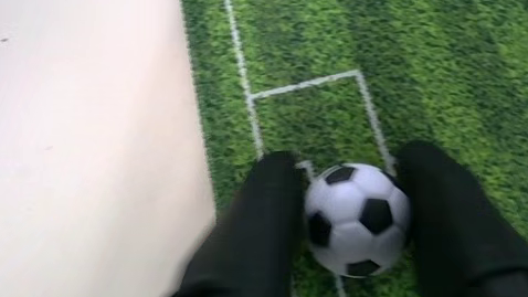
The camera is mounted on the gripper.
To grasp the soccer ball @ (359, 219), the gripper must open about twenty millimetres.
